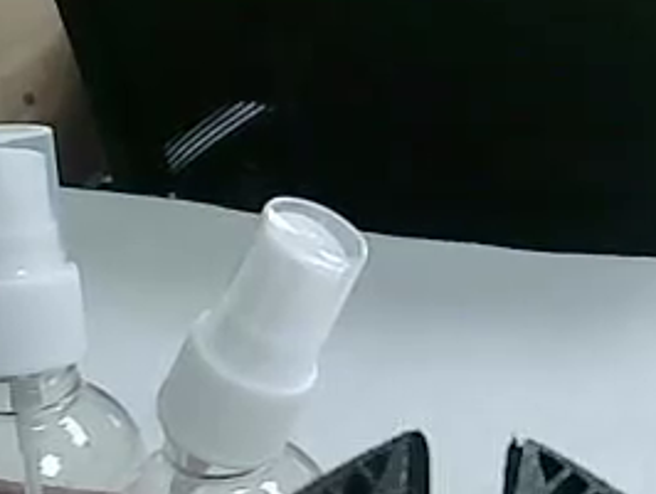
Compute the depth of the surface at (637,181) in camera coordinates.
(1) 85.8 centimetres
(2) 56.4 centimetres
2
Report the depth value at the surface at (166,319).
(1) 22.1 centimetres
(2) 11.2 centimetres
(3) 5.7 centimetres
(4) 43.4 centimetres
4
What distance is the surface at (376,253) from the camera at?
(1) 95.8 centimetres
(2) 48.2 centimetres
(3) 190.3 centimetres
2
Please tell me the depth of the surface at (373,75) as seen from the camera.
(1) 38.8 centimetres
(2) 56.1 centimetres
2
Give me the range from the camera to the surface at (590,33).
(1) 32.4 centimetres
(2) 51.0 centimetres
2
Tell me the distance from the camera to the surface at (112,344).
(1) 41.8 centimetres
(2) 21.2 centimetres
1
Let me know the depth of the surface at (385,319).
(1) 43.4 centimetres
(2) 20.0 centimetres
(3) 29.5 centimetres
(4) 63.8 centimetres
1
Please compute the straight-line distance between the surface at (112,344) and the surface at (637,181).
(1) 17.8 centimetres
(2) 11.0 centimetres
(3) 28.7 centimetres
3
